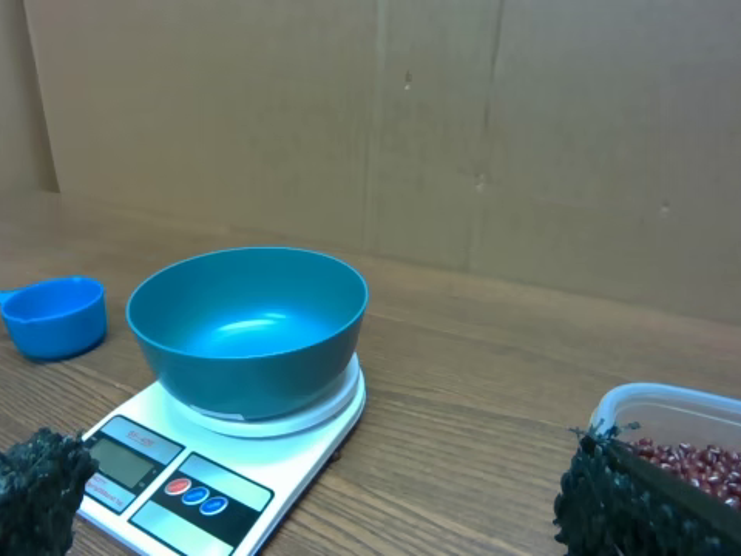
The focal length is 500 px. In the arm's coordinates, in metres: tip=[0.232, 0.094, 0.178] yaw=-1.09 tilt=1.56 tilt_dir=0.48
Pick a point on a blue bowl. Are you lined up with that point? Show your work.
Blue bowl: at (244, 317)
Going straight down, the gripper lands: below the image
Gap right in the image: about -0.073 m
Gap up in the image: about 0.305 m
Image right, in the arm's axes = (cos(yaw), sin(yaw)) = (cos(-1.09), sin(-1.09)) = (0.462, -0.887)
Image up, in the arm's axes = (-sin(yaw), cos(yaw)) = (0.887, 0.462)
Move = gap right * image right + gap up * image up = -0.073 * (0.462, -0.887) + 0.305 * (0.887, 0.462) = (0.237, 0.206) m
Goal = tip + move = (0.232, 0.094) + (0.237, 0.206) = (0.469, 0.300) m
Length of the move = sqrt(0.237^2 + 0.206^2) = 0.314 m
Lined up (within 0.02 m)? 0.314 >= 0.02, so no
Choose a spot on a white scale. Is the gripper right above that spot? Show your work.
White scale: at (196, 487)
Going straight down, the gripper lands: below the image
Gap right in the image: about -0.080 m
Gap up in the image: about 0.149 m
Image right, in the arm's axes = (cos(yaw), sin(yaw)) = (cos(-1.09), sin(-1.09)) = (0.462, -0.887)
Image up, in the arm's axes = (-sin(yaw), cos(yaw)) = (0.887, 0.462)
Move = gap right * image right + gap up * image up = -0.080 * (0.462, -0.887) + 0.149 * (0.887, 0.462) = (0.095, 0.140) m
Goal = tip + move = (0.232, 0.094) + (0.095, 0.140) = (0.327, 0.234) m
Length of the move = sqrt(0.095^2 + 0.140^2) = 0.169 m
Lined up (within 0.02 m)? 0.169 >= 0.02, so no
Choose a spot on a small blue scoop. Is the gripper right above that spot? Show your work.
Small blue scoop: at (65, 334)
Going straight down, the gripper lands: below the image
Gap right in the image: about -0.237 m
Gap up in the image: about 0.310 m
Image right, in the arm's axes = (cos(yaw), sin(yaw)) = (cos(-1.09), sin(-1.09)) = (0.462, -0.887)
Image up, in the arm's axes = (-sin(yaw), cos(yaw)) = (0.887, 0.462)
Move = gap right * image right + gap up * image up = -0.237 * (0.462, -0.887) + 0.310 * (0.887, 0.462) = (0.165, 0.353) m
Goal = tip + move = (0.232, 0.094) + (0.165, 0.353) = (0.397, 0.447) m
Length of the move = sqrt(0.165^2 + 0.353^2) = 0.390 m
Lined up (within 0.02 m)? 0.390 >= 0.02, so no
